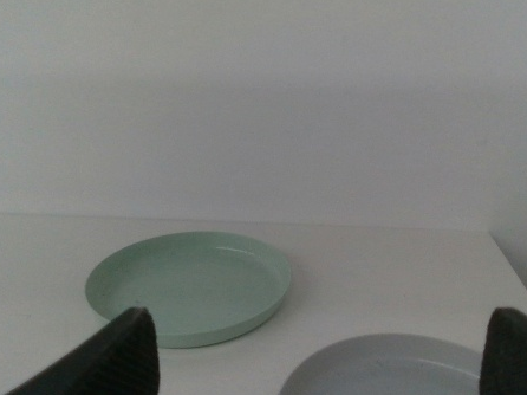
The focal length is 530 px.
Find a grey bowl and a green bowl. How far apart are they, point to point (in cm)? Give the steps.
Grey bowl: at (388, 377), depth ≈ 40.9 cm
Green bowl: at (192, 286), depth ≈ 52.9 cm
Difference in the image plane ≈ 18.0 cm
Depth difference = 52.9 − 40.9 = 12.0 cm
Total distance = √(difference in the image plane² + depth difference²) = √(18.0² + 12.0²) = 21.6 cm
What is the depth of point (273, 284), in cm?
53.6
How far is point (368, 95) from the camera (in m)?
0.61
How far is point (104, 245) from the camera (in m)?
0.60
